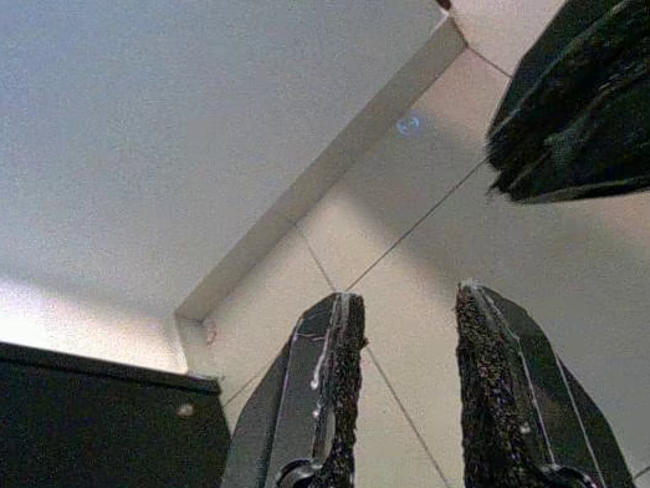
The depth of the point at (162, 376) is 102.1cm.
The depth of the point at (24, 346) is 86.9cm.
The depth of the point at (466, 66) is 103.6cm.
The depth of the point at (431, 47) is 102.8cm.
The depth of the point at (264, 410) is 7.6cm.
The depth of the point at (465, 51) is 105.3cm.
